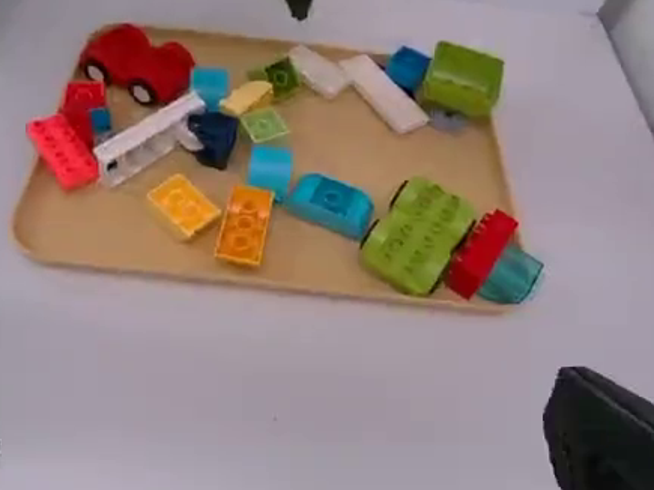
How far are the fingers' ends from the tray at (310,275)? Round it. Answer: roughly 34 centimetres
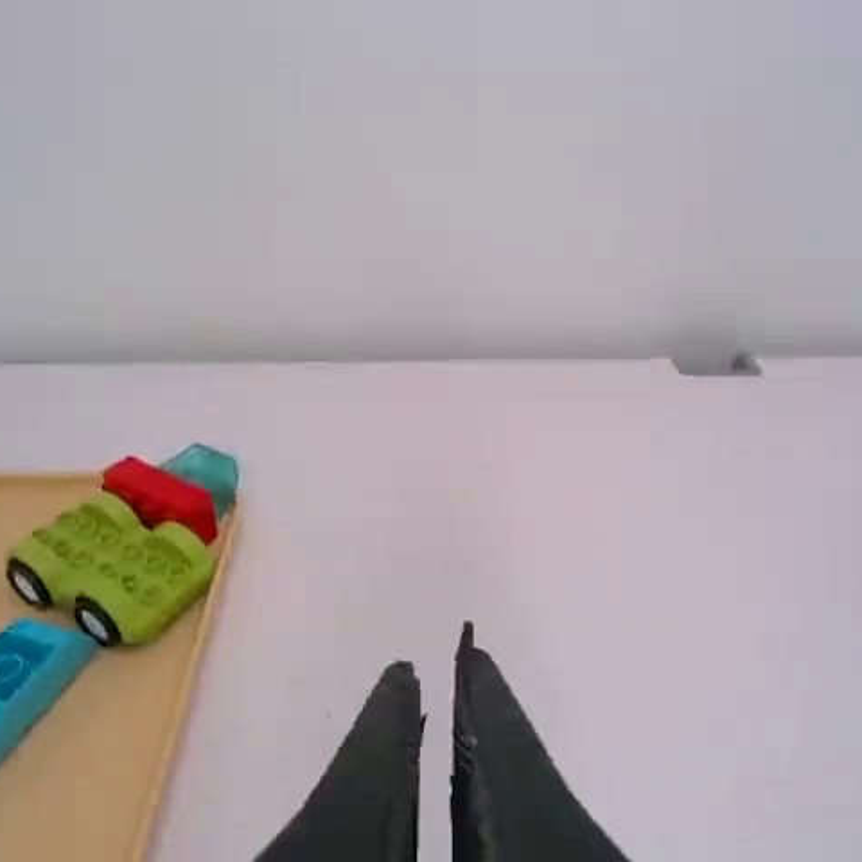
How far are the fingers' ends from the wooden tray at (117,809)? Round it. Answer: roughly 23 centimetres
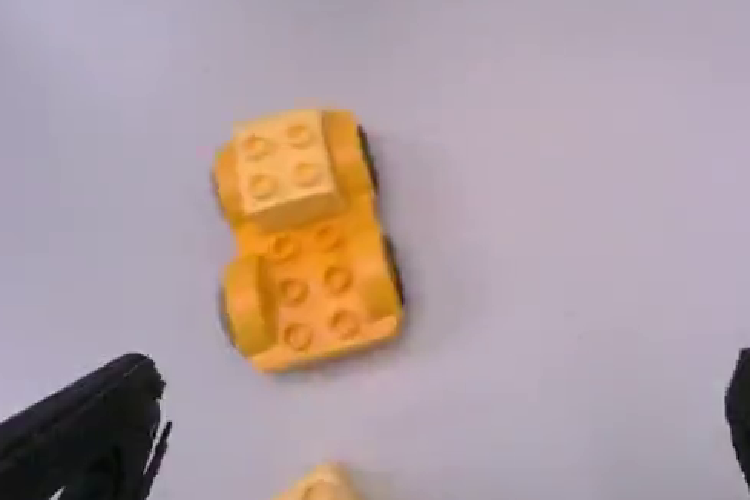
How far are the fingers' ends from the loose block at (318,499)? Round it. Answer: roughly 11 centimetres
